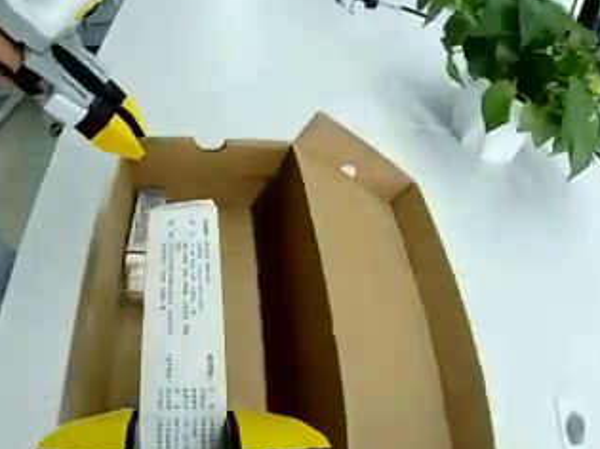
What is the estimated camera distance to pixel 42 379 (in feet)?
0.83

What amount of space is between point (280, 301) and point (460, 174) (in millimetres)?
374

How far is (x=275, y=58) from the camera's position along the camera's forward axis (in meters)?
0.69

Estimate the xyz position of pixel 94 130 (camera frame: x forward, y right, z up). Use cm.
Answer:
(28.5, -16.1, 7.8)

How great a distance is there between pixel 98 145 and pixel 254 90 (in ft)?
1.13

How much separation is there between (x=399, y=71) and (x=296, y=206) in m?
0.56

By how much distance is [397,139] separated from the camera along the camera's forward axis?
0.59 m

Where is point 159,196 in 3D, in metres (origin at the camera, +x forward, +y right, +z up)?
(0.367, -0.134, 0.027)

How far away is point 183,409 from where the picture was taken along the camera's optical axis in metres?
0.11

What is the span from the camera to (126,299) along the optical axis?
31.7 cm

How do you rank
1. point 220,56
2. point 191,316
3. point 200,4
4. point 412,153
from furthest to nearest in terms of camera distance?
point 200,4 → point 220,56 → point 412,153 → point 191,316

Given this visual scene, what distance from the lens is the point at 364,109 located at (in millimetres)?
626

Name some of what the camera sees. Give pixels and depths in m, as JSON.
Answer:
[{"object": "brown cardboard shoe box", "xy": [372, 339], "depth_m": 0.277}, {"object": "long white printed pack", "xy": [181, 339], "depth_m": 0.122}]

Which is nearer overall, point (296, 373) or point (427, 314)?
point (296, 373)

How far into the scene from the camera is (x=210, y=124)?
51.2 cm

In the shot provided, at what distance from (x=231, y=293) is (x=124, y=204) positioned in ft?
0.41

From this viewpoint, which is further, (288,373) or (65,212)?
(65,212)

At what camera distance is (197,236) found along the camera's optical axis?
0.476 ft
